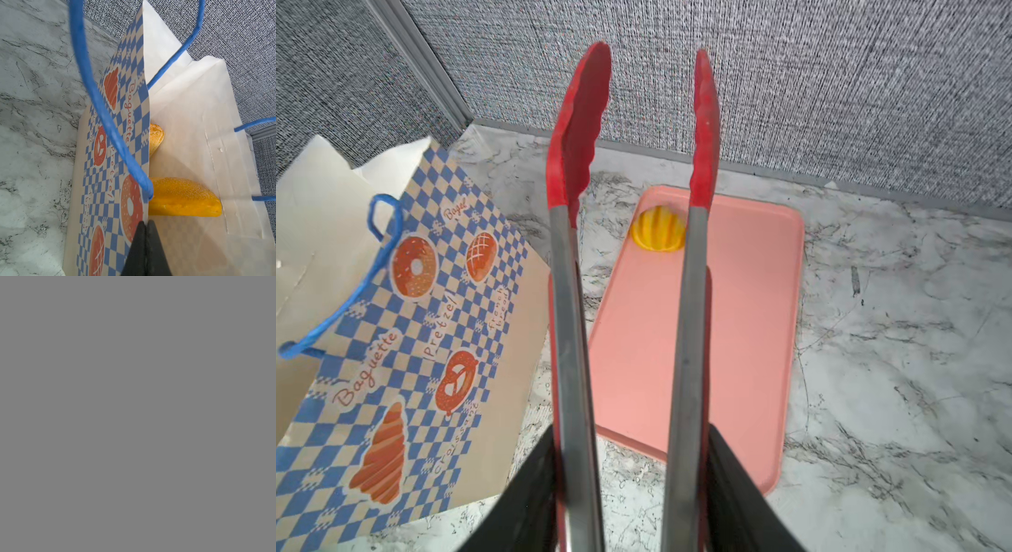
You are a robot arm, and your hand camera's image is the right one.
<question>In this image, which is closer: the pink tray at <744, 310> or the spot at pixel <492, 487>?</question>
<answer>spot at pixel <492, 487></answer>
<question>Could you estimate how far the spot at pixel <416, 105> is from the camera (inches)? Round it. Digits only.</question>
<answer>26</answer>
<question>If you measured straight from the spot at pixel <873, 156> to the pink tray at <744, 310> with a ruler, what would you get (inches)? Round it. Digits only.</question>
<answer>12</answer>
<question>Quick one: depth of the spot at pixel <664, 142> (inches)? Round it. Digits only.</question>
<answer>24</answer>
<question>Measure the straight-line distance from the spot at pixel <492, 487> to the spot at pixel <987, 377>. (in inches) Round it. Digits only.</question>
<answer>24</answer>
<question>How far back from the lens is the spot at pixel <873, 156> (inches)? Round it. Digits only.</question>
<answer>19</answer>
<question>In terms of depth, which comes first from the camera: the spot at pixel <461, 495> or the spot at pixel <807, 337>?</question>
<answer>spot at pixel <461, 495></answer>
